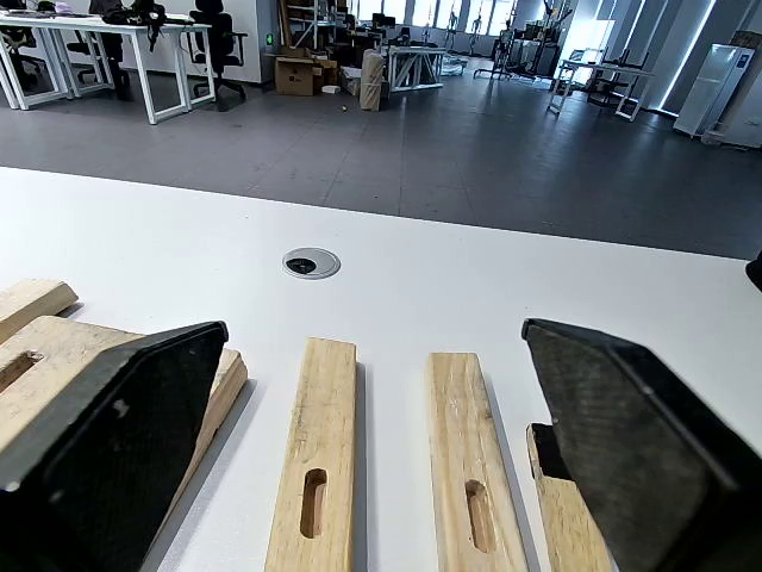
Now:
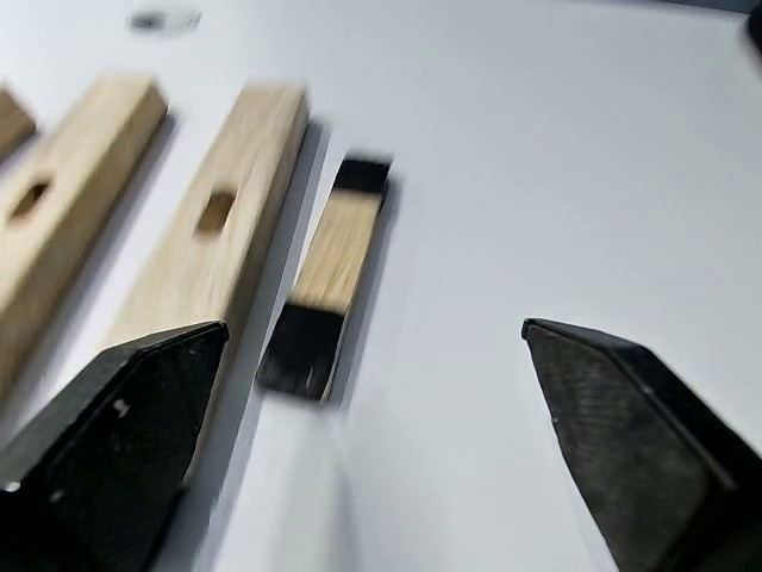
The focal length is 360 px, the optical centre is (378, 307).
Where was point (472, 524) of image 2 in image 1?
out of view
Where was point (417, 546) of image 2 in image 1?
out of view
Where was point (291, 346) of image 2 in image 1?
out of view
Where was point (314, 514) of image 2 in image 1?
out of view
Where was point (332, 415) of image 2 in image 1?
out of view
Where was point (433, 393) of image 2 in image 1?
out of view
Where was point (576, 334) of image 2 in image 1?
on the gripper
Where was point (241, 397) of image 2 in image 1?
out of view
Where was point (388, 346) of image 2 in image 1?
out of view
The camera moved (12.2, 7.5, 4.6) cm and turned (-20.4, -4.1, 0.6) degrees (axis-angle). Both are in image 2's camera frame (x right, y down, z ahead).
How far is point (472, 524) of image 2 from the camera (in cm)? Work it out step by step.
Same point in image 1: out of view, so can't triangulate
Depth ≈ 10.9 cm
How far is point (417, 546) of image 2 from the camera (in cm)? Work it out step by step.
Same point in image 1: out of view, so can't triangulate
Depth ≈ 10.7 cm
